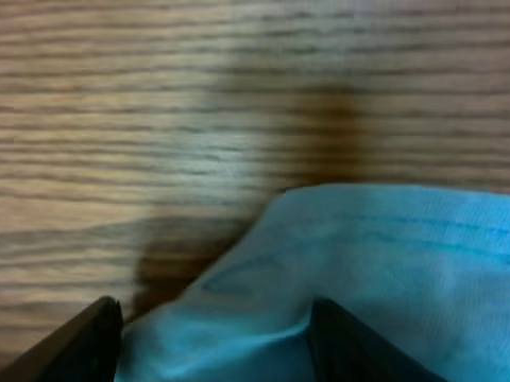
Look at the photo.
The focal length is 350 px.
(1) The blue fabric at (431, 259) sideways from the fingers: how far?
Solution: 54 millimetres to the right
